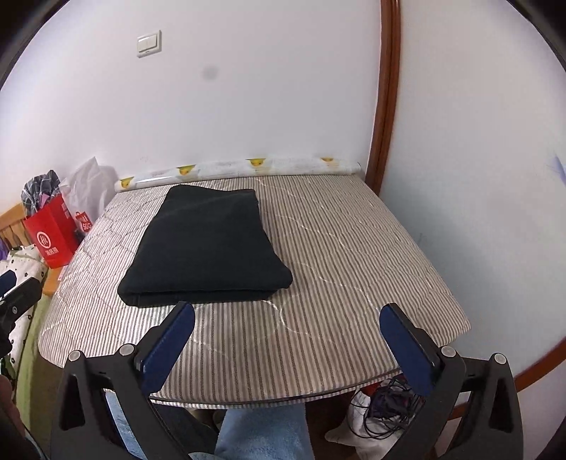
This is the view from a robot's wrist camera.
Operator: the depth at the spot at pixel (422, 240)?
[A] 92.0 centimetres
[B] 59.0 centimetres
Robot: B
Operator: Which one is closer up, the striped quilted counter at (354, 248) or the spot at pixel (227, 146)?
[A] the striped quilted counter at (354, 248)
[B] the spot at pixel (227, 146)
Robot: A
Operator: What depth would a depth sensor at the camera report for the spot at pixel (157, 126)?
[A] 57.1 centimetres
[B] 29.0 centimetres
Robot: A
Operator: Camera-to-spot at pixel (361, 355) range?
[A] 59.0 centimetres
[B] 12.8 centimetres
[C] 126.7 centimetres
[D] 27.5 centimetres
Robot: D
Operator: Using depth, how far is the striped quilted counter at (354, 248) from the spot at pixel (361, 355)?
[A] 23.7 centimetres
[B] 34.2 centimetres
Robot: A
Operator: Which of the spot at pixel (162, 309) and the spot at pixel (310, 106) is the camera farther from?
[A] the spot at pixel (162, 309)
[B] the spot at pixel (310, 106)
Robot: B
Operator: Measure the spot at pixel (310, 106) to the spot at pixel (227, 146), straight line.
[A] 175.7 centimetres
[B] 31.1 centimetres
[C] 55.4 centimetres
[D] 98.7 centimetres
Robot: B
